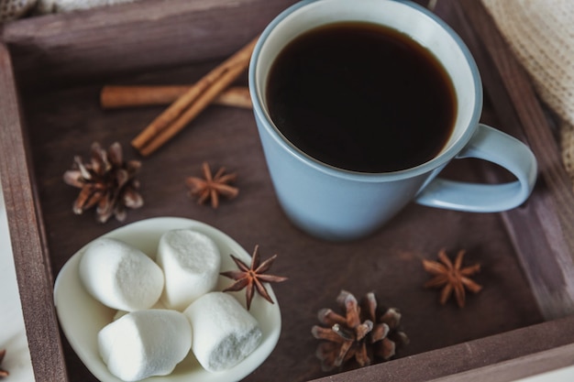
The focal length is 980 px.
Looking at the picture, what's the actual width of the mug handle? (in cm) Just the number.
3.1

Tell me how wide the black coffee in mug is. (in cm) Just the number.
7.4

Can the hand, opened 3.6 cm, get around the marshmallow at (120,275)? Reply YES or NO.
YES

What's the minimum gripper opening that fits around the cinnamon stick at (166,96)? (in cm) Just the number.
0.8

